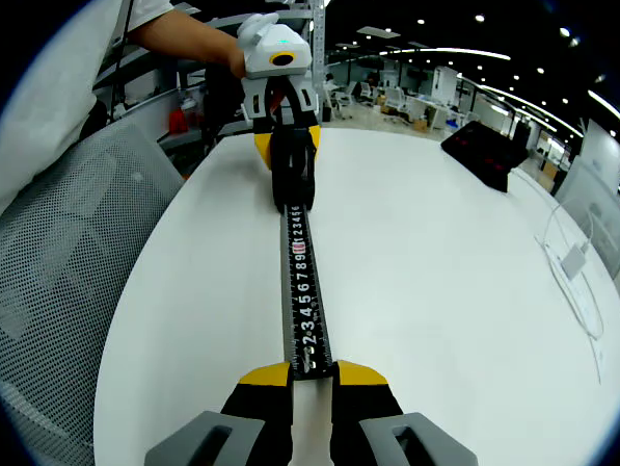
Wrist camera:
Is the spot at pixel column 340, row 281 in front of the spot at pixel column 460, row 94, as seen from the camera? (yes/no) yes
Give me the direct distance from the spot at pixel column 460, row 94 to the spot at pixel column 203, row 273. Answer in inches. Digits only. 244.4
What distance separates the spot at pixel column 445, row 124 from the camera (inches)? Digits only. 135.3
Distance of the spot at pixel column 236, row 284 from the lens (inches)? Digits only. 6.6
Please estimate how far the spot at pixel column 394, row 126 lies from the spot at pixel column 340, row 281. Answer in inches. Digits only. 155.3
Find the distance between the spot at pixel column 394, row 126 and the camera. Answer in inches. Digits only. 130.5
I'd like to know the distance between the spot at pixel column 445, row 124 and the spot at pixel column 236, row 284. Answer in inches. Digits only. 190.9
